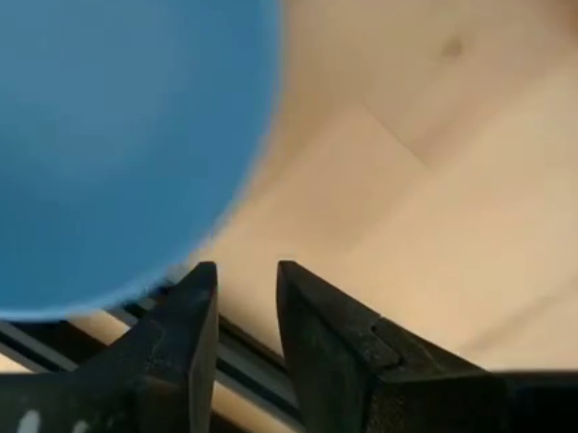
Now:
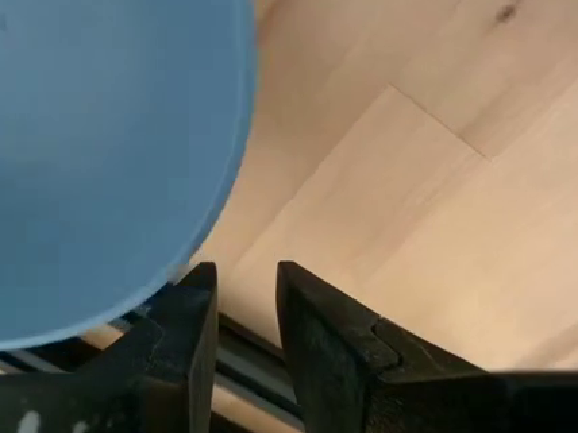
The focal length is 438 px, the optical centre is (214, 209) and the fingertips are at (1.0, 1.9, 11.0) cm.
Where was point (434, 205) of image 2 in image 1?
[386, 210]
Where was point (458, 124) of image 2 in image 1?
[408, 138]
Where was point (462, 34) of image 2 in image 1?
[421, 63]
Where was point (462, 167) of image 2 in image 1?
[411, 177]
